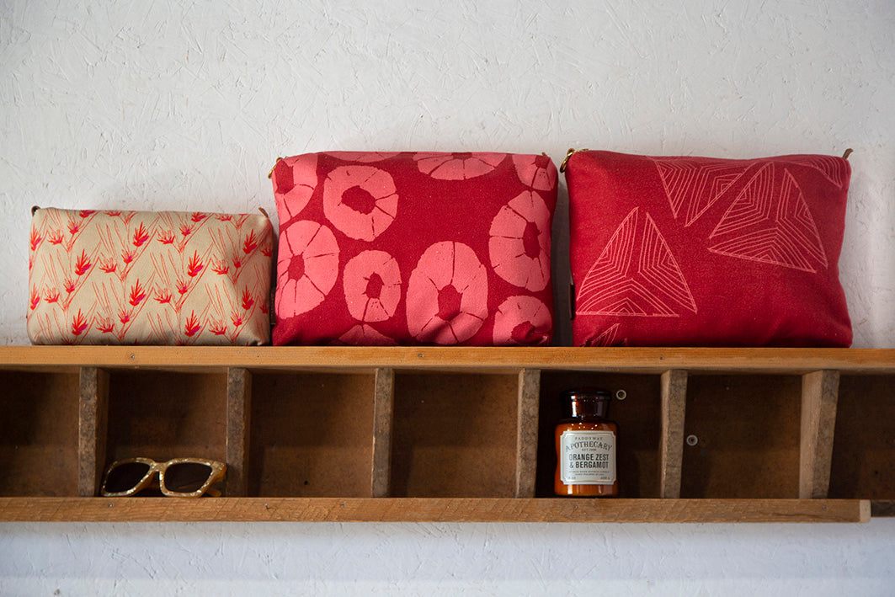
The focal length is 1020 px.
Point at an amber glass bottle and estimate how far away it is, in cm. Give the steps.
Location: (586, 445)
Edges: (585, 389), (586, 496)
Size in pixels = sqrt((586 - 585)^2 + (496 - 389)^2) = 107 px
Actual size ≈ 12.0 cm
Distance = focal length * actual size / size in pixels = 1020 * 12.0 / 107 = 114.4 cm
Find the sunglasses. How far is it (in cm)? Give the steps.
Location: (167, 477)
Edges: (103, 479), (226, 472)
Size in pixels = sqrt((226 - 103)^2 + (479 - 472)^2) = 123 px
Actual size ≈ 14.5 cm
Distance = focal length * actual size / size in pixels = 1020 * 14.5 / 123 = 120.2 cm
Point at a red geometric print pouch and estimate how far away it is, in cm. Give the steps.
Location: (413, 247)
Edges: (279, 247), (548, 247)
Size in pixels = 548 - 279 = 269 px
Actual size ≈ 30.7 cm
Distance = focal length * actual size / size in pixels = 1020 * 30.7 / 269 = 116.4 cm
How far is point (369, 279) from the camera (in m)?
1.17
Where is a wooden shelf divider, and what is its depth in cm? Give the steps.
Location: (672, 432)
Edges: (668, 498), (675, 369)
Size in pixels = sqrt((675 - 668)^2 + (498 - 369)^2) = 129 px
Actual size ≈ 14.7 cm
Distance = focal length * actual size / size in pixels = 1020 * 14.7 / 129 = 116.2 cm
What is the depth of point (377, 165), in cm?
119.7
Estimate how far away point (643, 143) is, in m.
1.28
